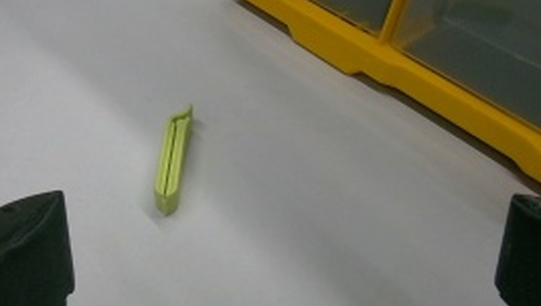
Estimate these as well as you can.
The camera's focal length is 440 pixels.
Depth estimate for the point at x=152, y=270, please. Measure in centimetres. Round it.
17

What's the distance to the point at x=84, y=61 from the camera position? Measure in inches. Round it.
10

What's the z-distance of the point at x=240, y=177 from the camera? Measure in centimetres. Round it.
21

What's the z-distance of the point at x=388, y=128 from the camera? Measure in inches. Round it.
10

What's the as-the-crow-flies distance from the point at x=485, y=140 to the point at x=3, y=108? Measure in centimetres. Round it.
26

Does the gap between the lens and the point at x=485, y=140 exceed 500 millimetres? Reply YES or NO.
NO

